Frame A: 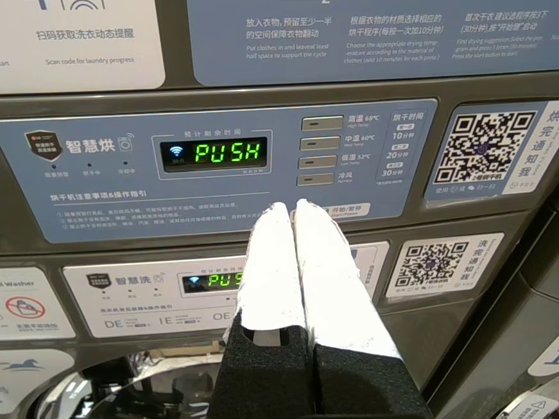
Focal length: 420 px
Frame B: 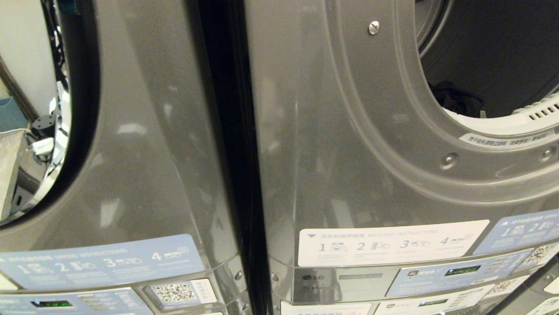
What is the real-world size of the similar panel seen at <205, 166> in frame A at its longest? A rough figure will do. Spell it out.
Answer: eleven inches
